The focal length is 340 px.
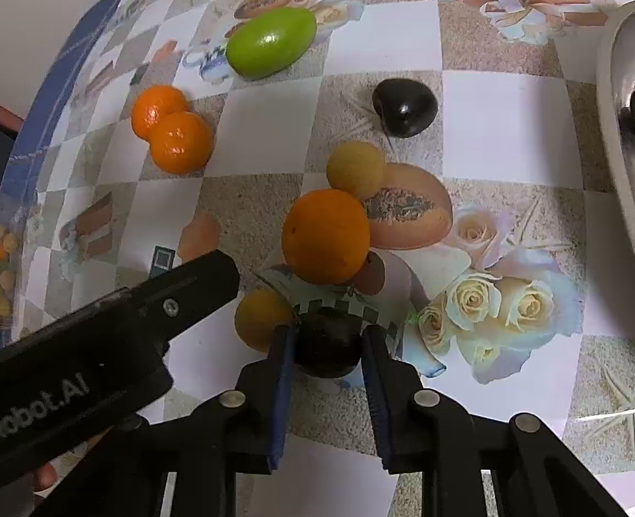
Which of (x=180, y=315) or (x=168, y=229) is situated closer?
(x=180, y=315)

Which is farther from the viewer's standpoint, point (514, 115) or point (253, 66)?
point (253, 66)

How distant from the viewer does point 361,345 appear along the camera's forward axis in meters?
0.114

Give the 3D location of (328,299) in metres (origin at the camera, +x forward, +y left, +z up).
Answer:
(0.142, -0.005, -0.017)

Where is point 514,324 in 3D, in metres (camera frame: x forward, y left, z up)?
(0.112, -0.076, -0.026)

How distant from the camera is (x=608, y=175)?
4.06 inches

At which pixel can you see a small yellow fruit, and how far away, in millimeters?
[261, 318], 132 millimeters

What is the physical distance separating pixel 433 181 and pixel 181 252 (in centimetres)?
13.6

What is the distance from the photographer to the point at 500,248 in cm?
12.0

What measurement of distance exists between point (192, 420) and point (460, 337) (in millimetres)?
99

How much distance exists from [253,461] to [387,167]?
4.91 inches

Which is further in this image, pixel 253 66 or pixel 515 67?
pixel 253 66

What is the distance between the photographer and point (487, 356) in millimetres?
114

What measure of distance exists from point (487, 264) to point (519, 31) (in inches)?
5.16

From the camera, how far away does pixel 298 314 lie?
0.143 m

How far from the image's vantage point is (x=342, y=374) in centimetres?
12.3

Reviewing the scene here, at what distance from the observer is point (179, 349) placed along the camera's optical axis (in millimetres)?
167

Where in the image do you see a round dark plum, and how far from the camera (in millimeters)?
(329, 346), 117 millimeters

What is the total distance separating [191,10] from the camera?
23.9 centimetres
